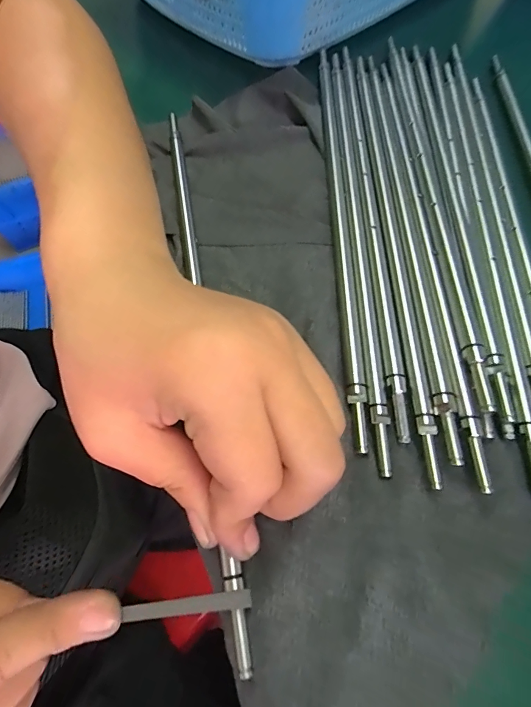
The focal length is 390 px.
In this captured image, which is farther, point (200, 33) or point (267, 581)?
point (200, 33)

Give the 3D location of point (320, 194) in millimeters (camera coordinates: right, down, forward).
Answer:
(30, -88, 214)

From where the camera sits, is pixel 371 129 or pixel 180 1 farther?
pixel 180 1

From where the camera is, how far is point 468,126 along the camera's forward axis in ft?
0.73

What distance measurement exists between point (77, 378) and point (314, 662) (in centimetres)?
11.6

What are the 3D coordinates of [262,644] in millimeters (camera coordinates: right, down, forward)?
(-1, 93, 124)

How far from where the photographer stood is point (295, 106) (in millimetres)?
237

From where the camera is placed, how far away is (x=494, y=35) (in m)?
0.42

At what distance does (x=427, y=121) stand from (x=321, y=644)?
0.26m

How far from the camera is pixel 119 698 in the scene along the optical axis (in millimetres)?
284

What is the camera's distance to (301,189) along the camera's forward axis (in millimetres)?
216

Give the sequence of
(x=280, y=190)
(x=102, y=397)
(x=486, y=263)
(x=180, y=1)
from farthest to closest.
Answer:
(x=180, y=1)
(x=280, y=190)
(x=486, y=263)
(x=102, y=397)

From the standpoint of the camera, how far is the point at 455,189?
20.4 cm

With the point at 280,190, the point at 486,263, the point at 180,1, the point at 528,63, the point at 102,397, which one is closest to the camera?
the point at 102,397

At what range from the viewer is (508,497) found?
0.456 ft

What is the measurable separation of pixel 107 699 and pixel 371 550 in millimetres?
282

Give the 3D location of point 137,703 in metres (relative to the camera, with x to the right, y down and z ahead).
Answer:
(-0.094, 0.259, 0.285)

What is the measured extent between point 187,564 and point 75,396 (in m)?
0.35

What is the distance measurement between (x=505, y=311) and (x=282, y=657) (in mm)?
159

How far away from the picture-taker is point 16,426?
0.898ft

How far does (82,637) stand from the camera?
0.14 m

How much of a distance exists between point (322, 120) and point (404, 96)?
5.5cm
